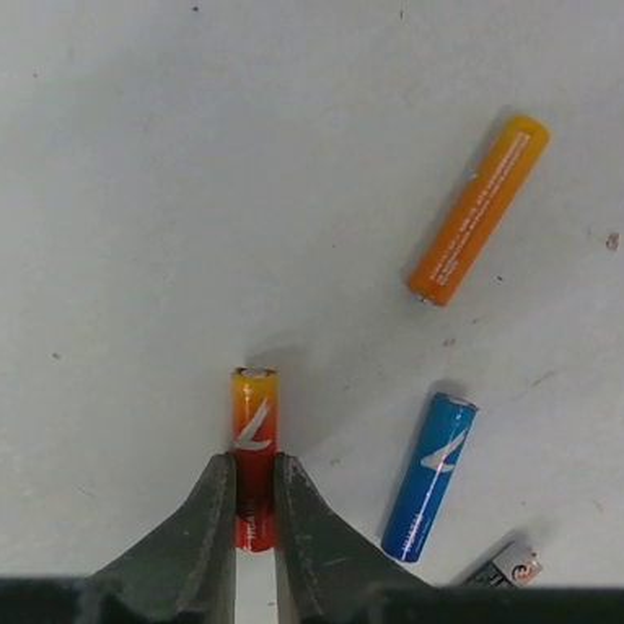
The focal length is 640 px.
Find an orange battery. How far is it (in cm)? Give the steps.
Location: (505, 166)
Edges: (424, 297), (533, 121)
Span in the image = √((533 − 424)² + (297 − 121)²) = 207 px
Actual span ≈ 4.3 cm
Depth = focal length × actual span / span in the image = 640 × 4.3 / 207 = 13.3 cm
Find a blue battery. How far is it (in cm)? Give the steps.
Location: (447, 422)
Edges: (407, 470), (447, 486)
Span in the image = √((447 − 407)² + (486 − 470)²) = 43 px
Actual span ≈ 1.0 cm
Depth = focal length × actual span / span in the image = 640 × 1.0 / 43 = 14.9 cm
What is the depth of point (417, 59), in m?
0.133
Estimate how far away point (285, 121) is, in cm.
13.2
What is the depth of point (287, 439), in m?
0.154
